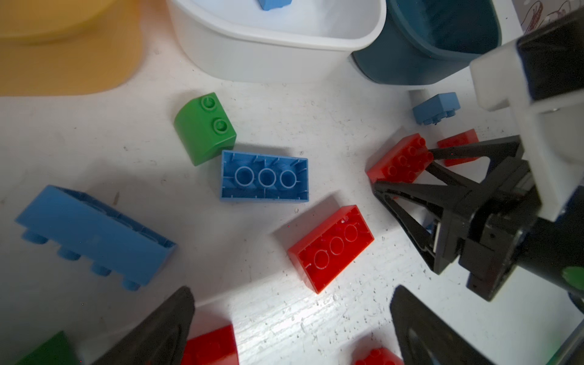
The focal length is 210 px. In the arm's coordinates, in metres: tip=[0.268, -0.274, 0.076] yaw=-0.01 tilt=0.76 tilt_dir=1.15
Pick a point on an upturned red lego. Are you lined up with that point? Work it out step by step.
Upturned red lego: pixel (330, 248)
Spot straight below the gripper: (257, 269)
Error right in the picture ≈ 0.051 m
Error up in the picture ≈ 0.015 m
Picture right, in the arm's axes = (cos(yaw), sin(yaw)) = (cos(-0.01), sin(-0.01)) = (1.000, -0.010)
Picture up, in the arm's axes = (-sin(yaw), cos(yaw)) = (0.010, 1.000)
Move = error right * picture right + error up * picture up = 0.051 * (1.000, -0.010) + 0.015 * (0.010, 1.000) = (0.051, 0.014) m
Goal = tip + move = (0.268, -0.274) + (0.051, 0.014) = (0.319, -0.260) m
Distance to move = sqrt(0.051^2 + 0.014^2) = 0.053 m
Lined up (within 0.02 m)? 0.053 >= 0.02, so no
